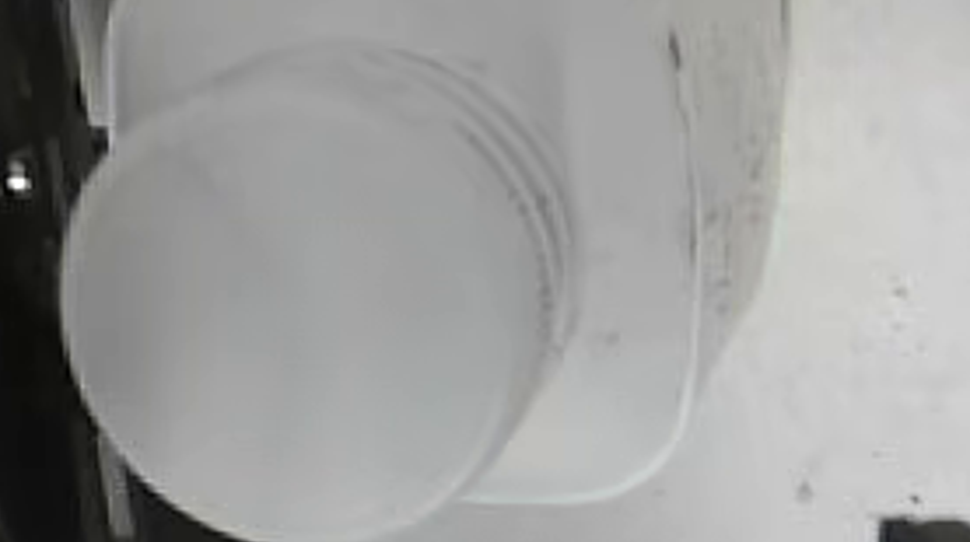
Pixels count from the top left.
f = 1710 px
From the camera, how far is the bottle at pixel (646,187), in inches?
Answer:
6.4 inches
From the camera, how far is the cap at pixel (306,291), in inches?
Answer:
5.6 inches
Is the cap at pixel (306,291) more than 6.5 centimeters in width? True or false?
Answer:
false
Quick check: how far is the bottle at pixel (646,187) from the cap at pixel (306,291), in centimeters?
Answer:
3.7 centimeters
